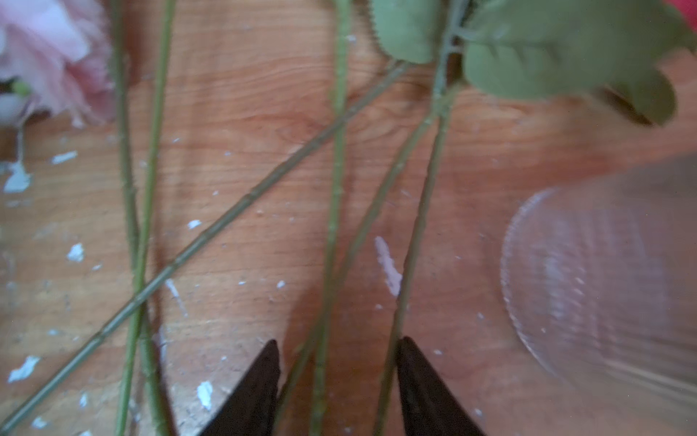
Question: Point to any thin green flower stems. Write can't see it for anything that's not in the picture.
Answer: (336,189)

Question: Depth estimate for the frilly pink bloom, please. Reply in plain English. Write can't see it for anything that's not in the picture.
Answer: In this image, the depth of the frilly pink bloom is roughly 3.7 inches.

Question: I want to know how far the spot at (124,281) is from the camera. Reply in plain English.
Answer: The spot at (124,281) sits 4.2 inches from the camera.

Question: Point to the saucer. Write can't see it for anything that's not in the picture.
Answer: can't see it

